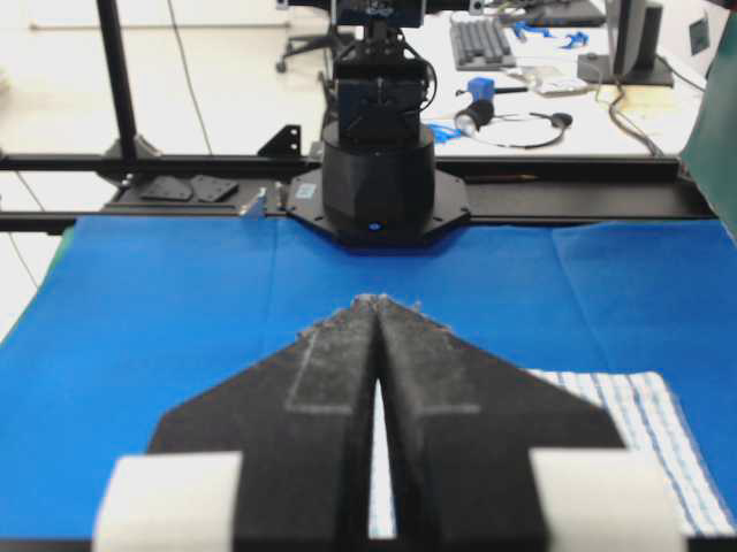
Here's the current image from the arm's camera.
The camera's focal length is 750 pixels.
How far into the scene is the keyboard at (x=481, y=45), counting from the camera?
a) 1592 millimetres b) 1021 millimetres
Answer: a
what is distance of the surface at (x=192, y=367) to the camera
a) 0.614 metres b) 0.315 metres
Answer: a
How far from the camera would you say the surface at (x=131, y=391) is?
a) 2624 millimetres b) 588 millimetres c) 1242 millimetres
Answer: b
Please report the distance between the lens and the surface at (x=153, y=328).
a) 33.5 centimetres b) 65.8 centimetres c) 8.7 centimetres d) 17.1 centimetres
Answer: b
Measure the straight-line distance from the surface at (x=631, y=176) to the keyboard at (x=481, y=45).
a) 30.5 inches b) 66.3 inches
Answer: a
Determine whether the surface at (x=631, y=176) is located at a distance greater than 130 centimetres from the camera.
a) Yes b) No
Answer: b
